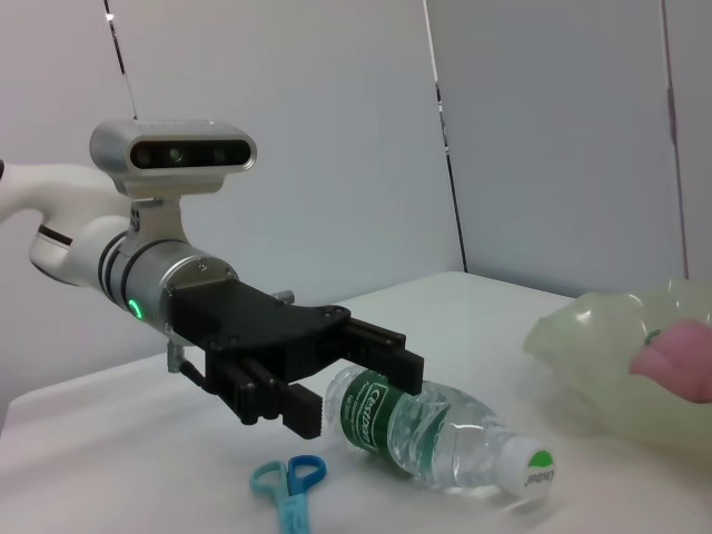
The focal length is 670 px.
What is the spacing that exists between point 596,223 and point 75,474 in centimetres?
55.6

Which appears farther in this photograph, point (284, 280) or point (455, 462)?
point (284, 280)

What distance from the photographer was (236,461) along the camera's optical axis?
521 mm

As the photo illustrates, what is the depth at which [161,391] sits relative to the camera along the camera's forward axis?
0.709 m

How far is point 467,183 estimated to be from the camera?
37.06 inches

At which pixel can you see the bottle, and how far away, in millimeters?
[435,428], 411 millimeters

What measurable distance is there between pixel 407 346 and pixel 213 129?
38.7 cm

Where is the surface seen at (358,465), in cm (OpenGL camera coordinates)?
(-0.3, -13.9, -47.8)

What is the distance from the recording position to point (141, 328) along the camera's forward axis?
2.829ft

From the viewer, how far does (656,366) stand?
1.546 ft

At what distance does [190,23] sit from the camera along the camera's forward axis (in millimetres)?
822

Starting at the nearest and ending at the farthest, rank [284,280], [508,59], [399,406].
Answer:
[399,406]
[508,59]
[284,280]

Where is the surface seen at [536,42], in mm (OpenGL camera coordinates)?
(187, 244, -734)

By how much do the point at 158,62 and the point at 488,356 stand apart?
1.719 ft

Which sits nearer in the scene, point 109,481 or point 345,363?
point 109,481

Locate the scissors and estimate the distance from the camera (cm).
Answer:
(290, 484), 45.8 cm

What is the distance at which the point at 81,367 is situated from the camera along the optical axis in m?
0.842

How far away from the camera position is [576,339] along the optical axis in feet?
1.750

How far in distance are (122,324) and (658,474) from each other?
25.91 inches
